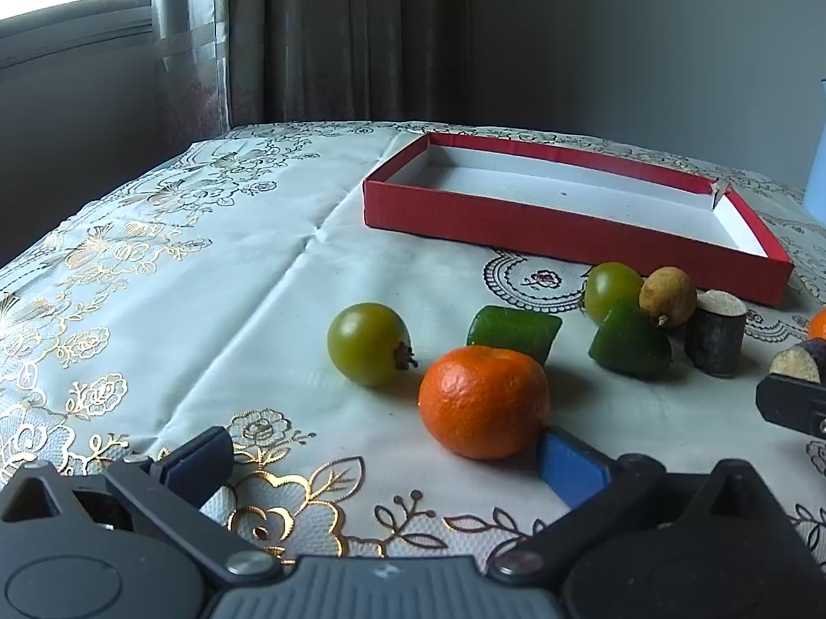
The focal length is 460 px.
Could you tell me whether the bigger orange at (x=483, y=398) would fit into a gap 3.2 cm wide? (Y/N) N
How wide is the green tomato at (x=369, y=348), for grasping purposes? The width across the green tomato at (x=369, y=348) works out to 3 cm.
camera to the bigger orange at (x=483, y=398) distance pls In camera coordinates, the bigger orange at (x=483, y=398) has a depth of 14 cm.
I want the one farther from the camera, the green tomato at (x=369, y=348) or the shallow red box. Of the green tomato at (x=369, y=348) and the shallow red box, the more distant from the viewpoint is the shallow red box.
